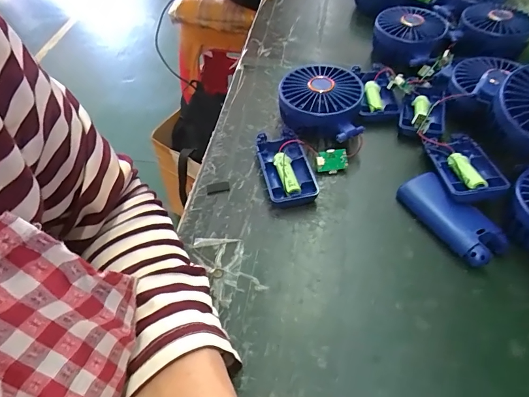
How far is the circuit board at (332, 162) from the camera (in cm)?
37.0
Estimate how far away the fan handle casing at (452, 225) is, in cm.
32.3
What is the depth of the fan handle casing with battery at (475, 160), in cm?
34.5
